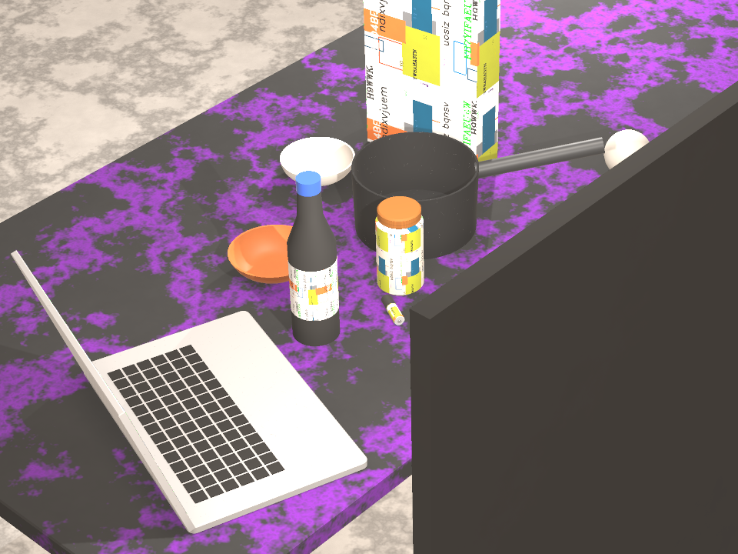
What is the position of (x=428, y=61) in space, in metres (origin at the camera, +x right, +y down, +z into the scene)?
(0.082, -0.296, 2.503)

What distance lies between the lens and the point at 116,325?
2316 mm

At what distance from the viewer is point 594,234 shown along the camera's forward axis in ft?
4.830

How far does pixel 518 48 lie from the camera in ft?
9.387

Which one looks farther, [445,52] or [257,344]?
[445,52]

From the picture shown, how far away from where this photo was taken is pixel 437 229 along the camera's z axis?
238.9cm

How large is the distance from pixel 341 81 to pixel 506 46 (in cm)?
27.6

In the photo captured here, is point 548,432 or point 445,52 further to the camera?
point 445,52

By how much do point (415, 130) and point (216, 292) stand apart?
0.410 metres

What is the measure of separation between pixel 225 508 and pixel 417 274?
462mm

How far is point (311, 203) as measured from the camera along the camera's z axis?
2.163m

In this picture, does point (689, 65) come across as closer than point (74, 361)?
No

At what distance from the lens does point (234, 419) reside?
214.3cm

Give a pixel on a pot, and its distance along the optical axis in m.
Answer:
(437, 176), 2.521 m

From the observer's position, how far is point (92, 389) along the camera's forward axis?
2.214m

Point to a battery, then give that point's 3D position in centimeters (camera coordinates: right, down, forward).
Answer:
[393, 309], at (3.1, 4.1, 230.5)

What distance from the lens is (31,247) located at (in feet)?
8.068

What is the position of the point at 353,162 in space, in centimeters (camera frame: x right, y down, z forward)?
(-2.1, -15.2, 243.3)

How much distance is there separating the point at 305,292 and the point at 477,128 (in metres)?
0.434
